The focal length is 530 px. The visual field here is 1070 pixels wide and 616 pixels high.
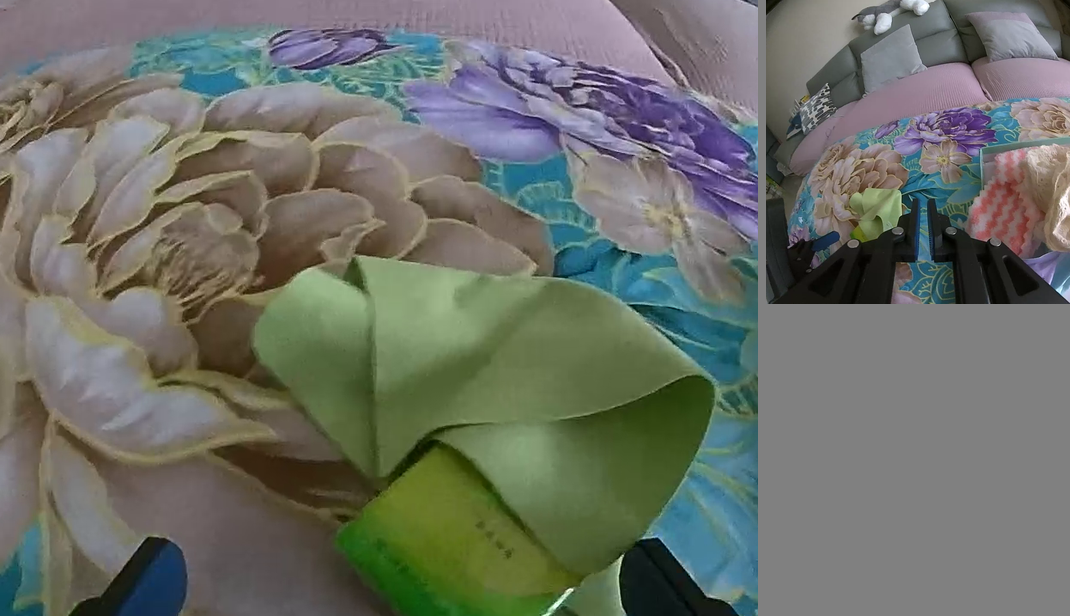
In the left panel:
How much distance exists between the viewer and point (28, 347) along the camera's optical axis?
15.1cm

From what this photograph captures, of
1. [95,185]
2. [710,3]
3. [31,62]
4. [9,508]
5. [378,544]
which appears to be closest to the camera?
[378,544]

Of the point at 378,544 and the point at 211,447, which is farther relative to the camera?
the point at 211,447

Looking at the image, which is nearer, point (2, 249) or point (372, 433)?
point (372, 433)

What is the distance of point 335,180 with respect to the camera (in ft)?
0.673

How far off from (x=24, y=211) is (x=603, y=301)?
0.742 feet

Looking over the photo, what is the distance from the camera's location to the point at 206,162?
0.210 m

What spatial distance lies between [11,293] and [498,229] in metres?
0.185

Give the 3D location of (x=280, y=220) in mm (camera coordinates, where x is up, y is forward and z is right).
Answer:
(32, 189, -36)

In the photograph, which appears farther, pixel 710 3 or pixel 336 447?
pixel 710 3

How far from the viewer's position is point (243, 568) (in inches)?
4.68

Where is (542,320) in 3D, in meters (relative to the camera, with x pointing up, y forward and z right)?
(-0.003, 0.139, 0.044)

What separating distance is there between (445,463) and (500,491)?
1.3 cm

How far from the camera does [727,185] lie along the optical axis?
0.737ft

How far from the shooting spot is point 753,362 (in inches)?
6.26

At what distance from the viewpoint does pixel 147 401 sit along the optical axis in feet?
0.464

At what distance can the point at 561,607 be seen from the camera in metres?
0.111

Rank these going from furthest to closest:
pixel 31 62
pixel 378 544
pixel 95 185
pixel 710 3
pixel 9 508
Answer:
pixel 710 3, pixel 31 62, pixel 95 185, pixel 9 508, pixel 378 544

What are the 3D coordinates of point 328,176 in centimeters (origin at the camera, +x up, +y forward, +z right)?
(5.3, 20.7, -2.0)

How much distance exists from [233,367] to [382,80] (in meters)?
0.176

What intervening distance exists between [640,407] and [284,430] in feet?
0.300

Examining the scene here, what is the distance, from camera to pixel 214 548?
121mm

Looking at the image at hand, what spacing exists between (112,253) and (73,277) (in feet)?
0.056
